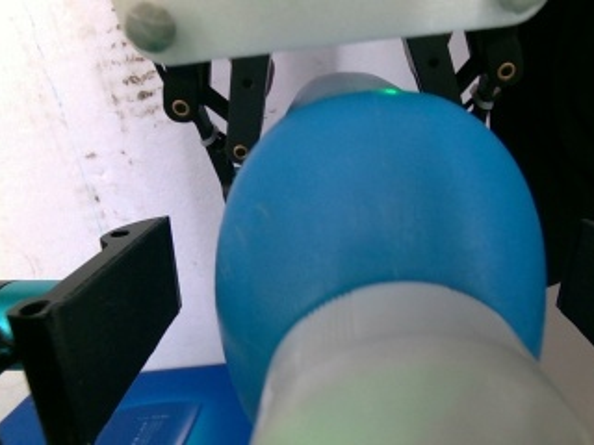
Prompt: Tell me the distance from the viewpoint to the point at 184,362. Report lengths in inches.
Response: About 13.9 in

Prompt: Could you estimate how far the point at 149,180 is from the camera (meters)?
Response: About 0.308 m

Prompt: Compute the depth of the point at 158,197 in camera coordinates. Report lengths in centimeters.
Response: About 31.2 cm

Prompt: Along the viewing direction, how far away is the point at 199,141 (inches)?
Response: About 11.7 in

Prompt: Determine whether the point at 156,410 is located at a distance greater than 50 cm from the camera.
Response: No

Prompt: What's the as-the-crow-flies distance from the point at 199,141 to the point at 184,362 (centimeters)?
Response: About 18.8 cm

